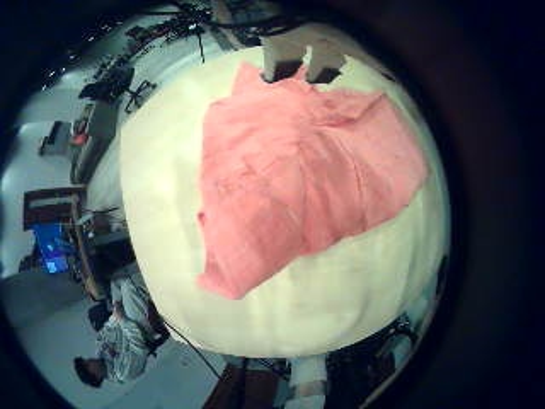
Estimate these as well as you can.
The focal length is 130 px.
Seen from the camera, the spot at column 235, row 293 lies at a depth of 97 millimetres.
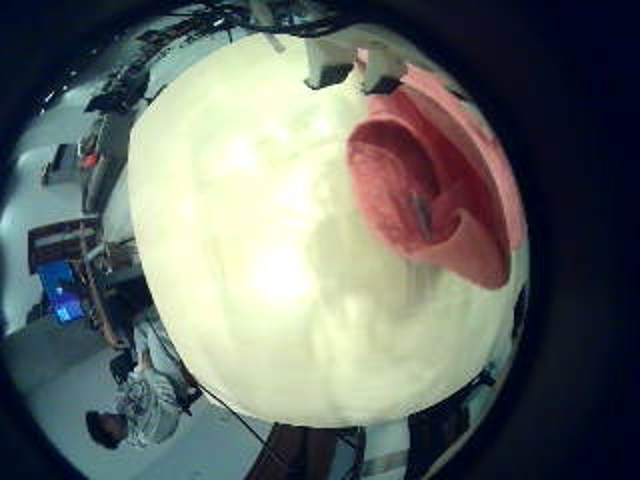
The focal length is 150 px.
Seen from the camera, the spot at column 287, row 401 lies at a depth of 188 millimetres.
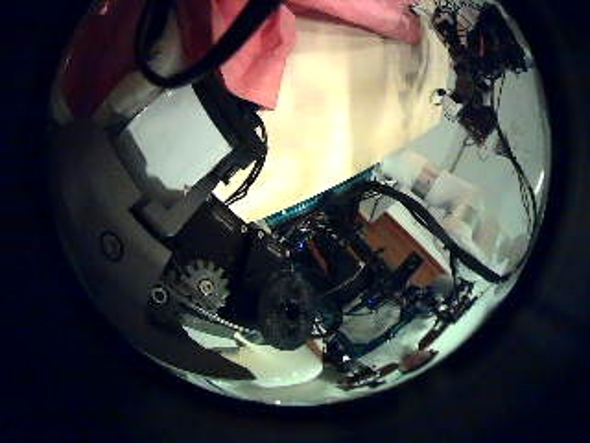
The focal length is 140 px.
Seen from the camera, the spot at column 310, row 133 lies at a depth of 170 millimetres.
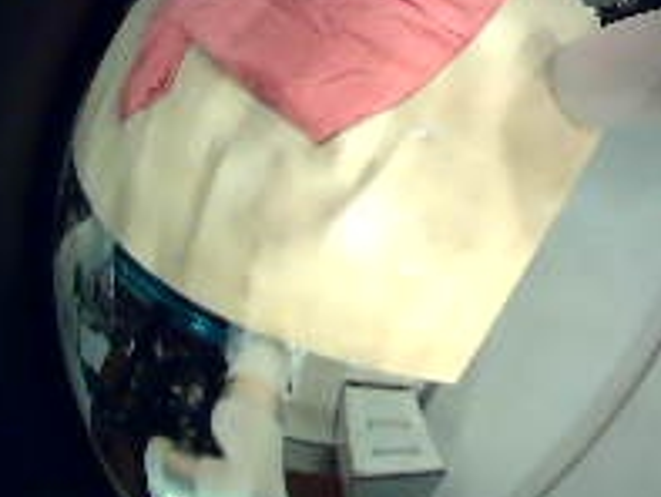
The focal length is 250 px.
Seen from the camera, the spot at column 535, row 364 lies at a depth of 600 millimetres.
